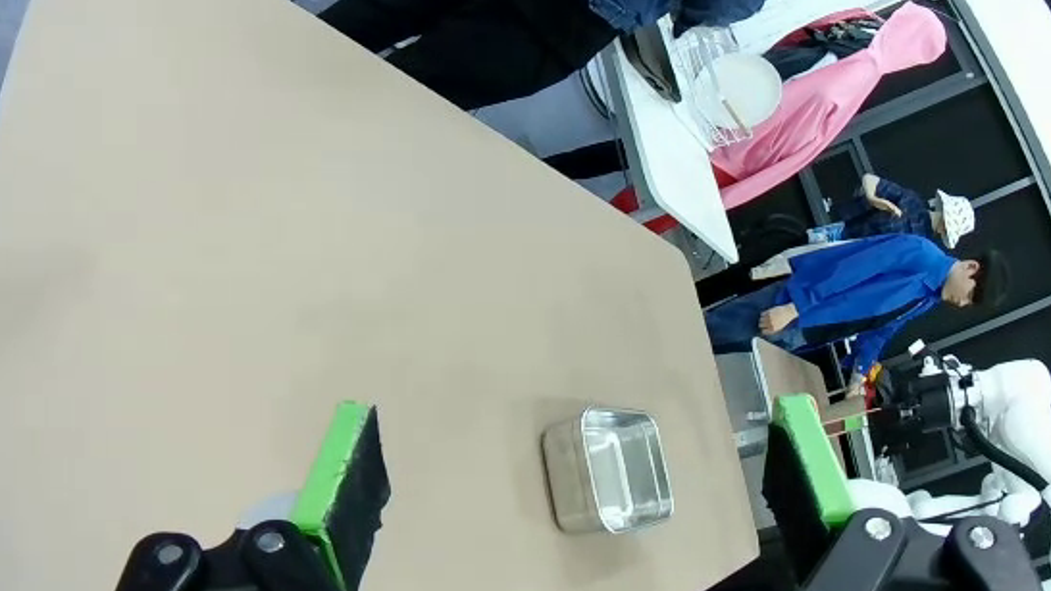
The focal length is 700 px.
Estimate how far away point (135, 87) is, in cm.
39.1
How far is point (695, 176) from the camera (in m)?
1.665
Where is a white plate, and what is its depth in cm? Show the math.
Location: (749, 85)
Endpoints: (736, 54), (736, 128)
Size in pixels = 128 - 54 = 74 px
Real size ≈ 21.4 cm
Distance from the camera = focal length · real size / size in pixels = 700 · 21.4 / 74 = 202.4 cm
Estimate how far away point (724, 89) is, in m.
1.920
